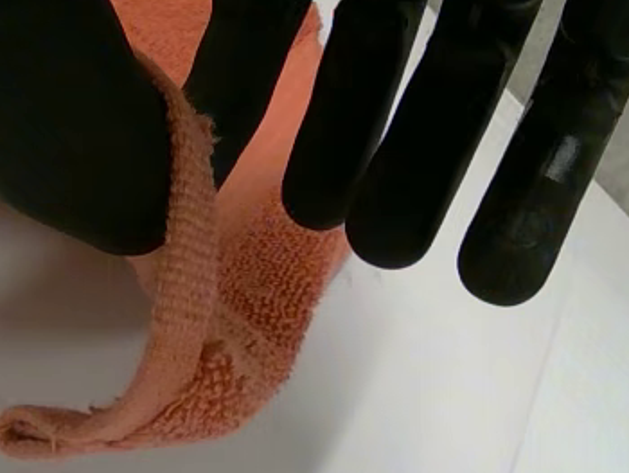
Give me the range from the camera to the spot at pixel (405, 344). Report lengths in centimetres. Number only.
27.2
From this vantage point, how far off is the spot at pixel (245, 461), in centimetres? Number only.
19.1
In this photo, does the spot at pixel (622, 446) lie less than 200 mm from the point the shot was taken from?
no
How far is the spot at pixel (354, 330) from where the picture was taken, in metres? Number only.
0.257
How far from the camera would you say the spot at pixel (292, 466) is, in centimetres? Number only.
20.0
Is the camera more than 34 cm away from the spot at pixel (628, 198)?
yes
